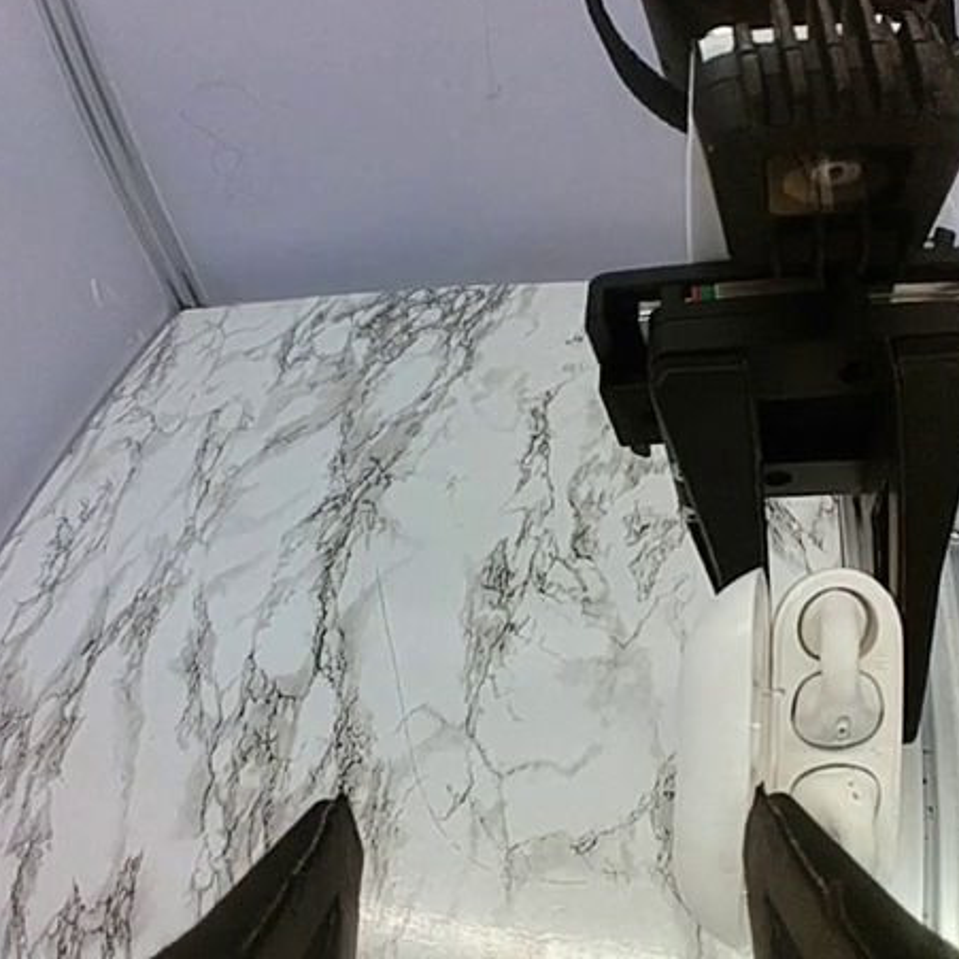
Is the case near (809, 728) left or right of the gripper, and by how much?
Right 4.4 cm
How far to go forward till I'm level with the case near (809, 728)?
2.1 cm
